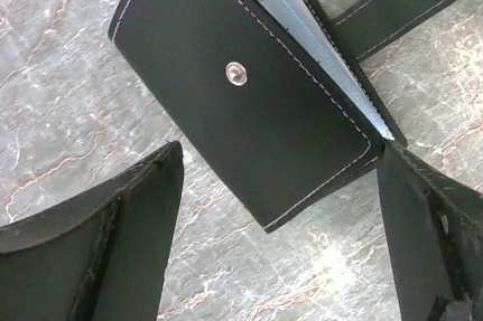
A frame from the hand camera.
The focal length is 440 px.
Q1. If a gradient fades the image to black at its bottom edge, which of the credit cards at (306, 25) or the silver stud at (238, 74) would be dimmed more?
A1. the silver stud

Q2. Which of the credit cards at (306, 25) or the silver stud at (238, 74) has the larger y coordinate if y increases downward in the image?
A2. the silver stud

